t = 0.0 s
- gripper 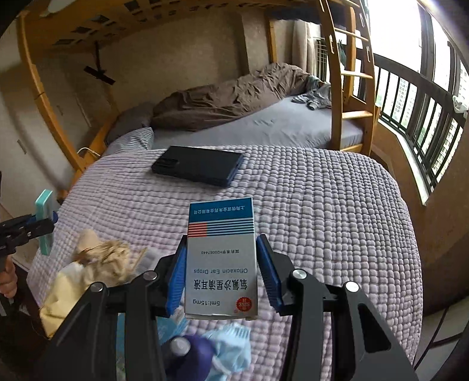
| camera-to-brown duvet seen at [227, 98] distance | 1.52 meters |
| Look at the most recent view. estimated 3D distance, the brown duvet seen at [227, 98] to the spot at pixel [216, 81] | 0.79 meters |
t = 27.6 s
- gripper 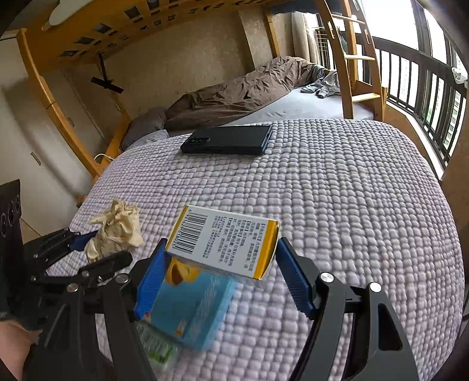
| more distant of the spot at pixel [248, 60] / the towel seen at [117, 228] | the spot at pixel [248, 60] |
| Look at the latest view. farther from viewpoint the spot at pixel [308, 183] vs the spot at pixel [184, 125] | the spot at pixel [184, 125] |
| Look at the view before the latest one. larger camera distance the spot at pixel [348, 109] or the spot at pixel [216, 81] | the spot at pixel [216, 81] |
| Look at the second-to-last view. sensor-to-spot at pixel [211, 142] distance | 1.18 meters |
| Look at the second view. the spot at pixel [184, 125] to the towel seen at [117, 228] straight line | 1.40 meters |
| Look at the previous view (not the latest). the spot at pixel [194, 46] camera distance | 1.64 meters |
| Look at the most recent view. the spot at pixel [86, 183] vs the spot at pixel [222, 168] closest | the spot at pixel [222, 168] |
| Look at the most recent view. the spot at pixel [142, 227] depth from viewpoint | 0.23 meters |
